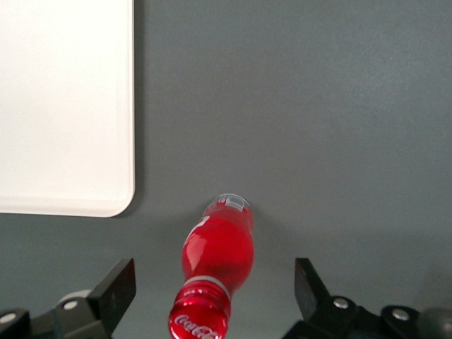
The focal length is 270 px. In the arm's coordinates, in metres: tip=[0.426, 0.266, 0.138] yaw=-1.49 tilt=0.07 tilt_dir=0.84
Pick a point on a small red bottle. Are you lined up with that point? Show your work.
Small red bottle: pixel (213, 267)
Going straight down, the gripper lands at: (215, 251)
Offset right in the picture ≈ -0.001 m
Offset up in the picture ≈ -0.007 m
Picture right, in the arm's axes = (cos(yaw), sin(yaw)) = (cos(-1.49), sin(-1.49)) = (0.081, -0.997)
Picture up, in the arm's axes = (-sin(yaw), cos(yaw)) = (0.997, 0.081)
Move = offset right · picture right + offset up · picture up = -0.001 · (0.081, -0.997) + (-0.007) · (0.997, 0.081) = (-0.007, 0.000) m
Target = tip + move = (0.426, 0.266) + (-0.007, 0.000) = (0.419, 0.266) m
Length of the move = √((-0.007)² + 0.000²) = 0.007 m
Lined up (within 0.02 m)? 0.007 < 0.02, so yes
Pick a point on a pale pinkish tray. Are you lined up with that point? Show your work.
Pale pinkish tray: pixel (85, 106)
Going straight down, the gripper lands at: (215, 251)
Offset right in the picture ≈ -0.152 m
Offset up in the picture ≈ 0.116 m
Picture right, in the arm's axes = (cos(yaw), sin(yaw)) = (cos(-1.49), sin(-1.49)) = (0.081, -0.997)
Picture up, in the arm's axes = (-sin(yaw), cos(yaw)) = (0.997, 0.081)
Move = offset right · picture right + offset up · picture up = -0.152 · (0.081, -0.997) + 0.116 · (0.997, 0.081) = (0.103, 0.161) m
Target = tip + move = (0.426, 0.266) + (0.103, 0.161) = (0.529, 0.427) m
Length of the move = √(0.103² + 0.161²) = 0.191 m
Lined up (within 0.02 m)? 0.191 ≥ 0.02, so no
